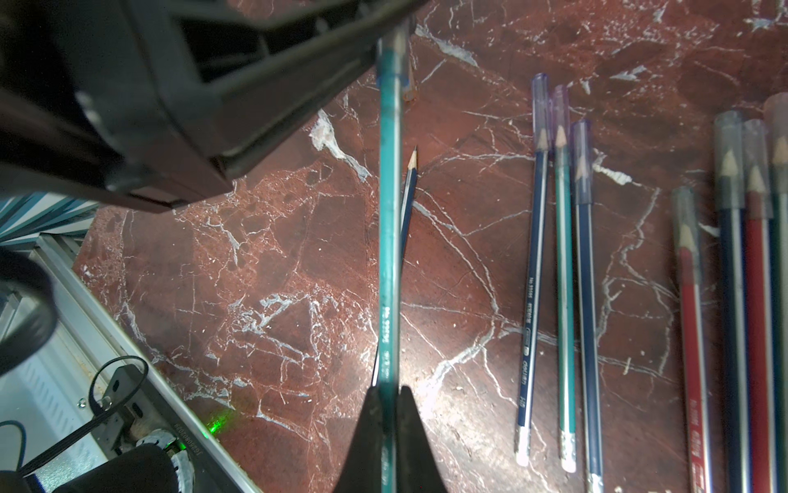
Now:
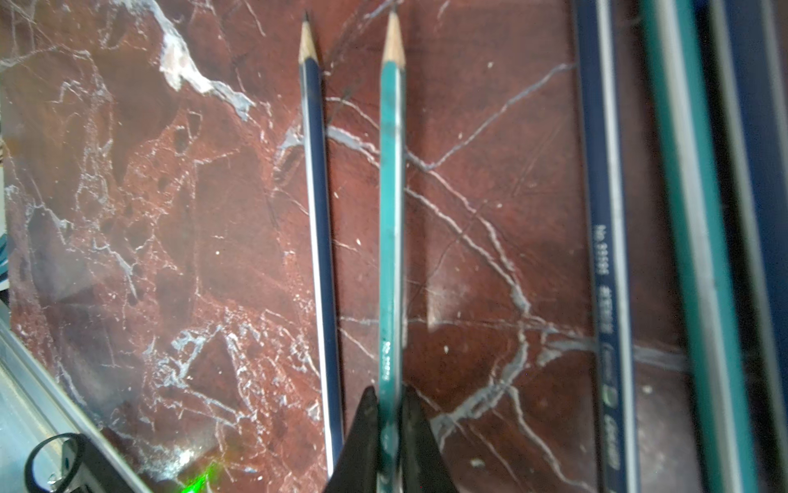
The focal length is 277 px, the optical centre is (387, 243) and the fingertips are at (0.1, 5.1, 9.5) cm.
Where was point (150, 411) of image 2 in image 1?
[219, 349]
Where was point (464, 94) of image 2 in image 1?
[485, 208]
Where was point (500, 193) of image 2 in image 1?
[493, 255]
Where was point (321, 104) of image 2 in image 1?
[413, 189]
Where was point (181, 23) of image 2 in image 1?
[333, 117]
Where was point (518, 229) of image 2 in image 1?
[499, 273]
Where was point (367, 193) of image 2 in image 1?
[427, 239]
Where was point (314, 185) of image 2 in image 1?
[396, 226]
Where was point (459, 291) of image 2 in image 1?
[466, 296]
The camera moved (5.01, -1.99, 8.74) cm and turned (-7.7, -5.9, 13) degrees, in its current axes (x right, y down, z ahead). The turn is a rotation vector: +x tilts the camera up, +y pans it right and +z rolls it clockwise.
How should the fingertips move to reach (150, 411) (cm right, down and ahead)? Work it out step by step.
In image 1: (219, 349)
Lens distortion: small
Corrected for the turn = (219, 349) rotated by (7.7, 5.9, -13) degrees = (283, 333)
Disparity in x = 283 − 150 = 133 px
Pixels from centre = 283 − 387 = -104 px
Depth = (focal length × move right − pixels from centre × move ahead) ÷ disparity = (277 × 5.01 − (-104) × 8.74) ÷ 133 = (1387.77 − (-908.96)) ÷ 133 = 2296.73 ÷ 133 = 17.3 cm
Right of the camera ≈ -14.8 cm
Down from the camera ≈ 9.9 cm
Offset = (right, down, depth) − fingertips = (-14.8, 9.9, 17.3) − (0.1, 5.1, 9.5) = (-14.9, 4.8, 7.8) cm
Would the fingertips close on that exact spot? no
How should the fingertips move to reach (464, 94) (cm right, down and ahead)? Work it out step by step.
In image 1: (485, 208)
Lens distortion: small, but non-square pixels can throw off triangulation
Depth ≈ 8.1 cm
Right of the camera ≈ 2.3 cm
Down from the camera ≈ -4.0 cm
Offset = (right, down, depth) − fingertips = (2.3, -4.0, 8.1) − (0.1, 5.1, 9.5) = (2.2, -9.1, -1.4) cm
Would the fingertips close on that exact spot? no
